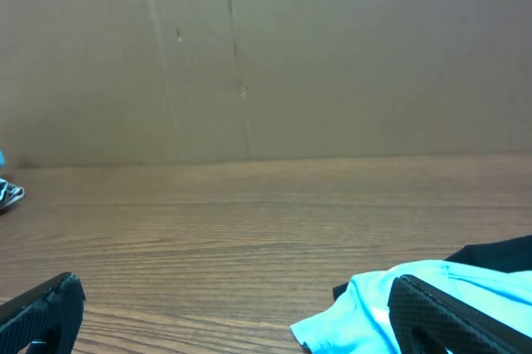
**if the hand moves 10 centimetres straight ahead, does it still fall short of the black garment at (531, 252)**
yes

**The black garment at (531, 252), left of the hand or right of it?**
right

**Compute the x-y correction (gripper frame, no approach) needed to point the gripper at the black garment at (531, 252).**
right by 29.5 centimetres and down by 13.8 centimetres

